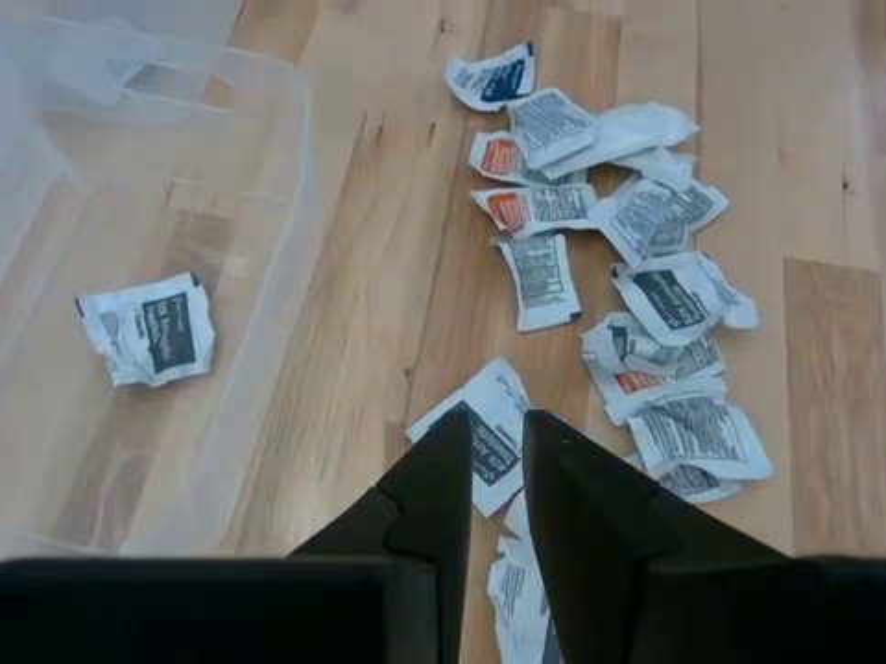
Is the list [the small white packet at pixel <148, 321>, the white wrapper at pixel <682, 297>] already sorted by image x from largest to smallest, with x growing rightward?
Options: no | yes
no
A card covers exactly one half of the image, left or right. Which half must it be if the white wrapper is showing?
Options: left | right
left
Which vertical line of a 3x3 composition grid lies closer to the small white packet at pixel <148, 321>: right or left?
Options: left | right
left
